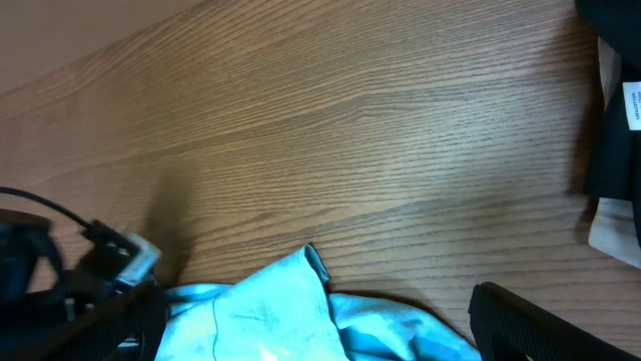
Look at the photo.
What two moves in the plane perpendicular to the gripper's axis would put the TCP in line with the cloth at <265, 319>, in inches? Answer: You'd move 2.1 inches to the left and 7.8 inches down.
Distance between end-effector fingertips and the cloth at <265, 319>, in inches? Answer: Close to 10.5 inches.
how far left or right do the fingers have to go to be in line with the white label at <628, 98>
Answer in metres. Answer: My estimate is 0.156 metres to the right.
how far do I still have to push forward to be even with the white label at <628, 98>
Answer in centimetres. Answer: The white label at <628, 98>: 9.4 centimetres.
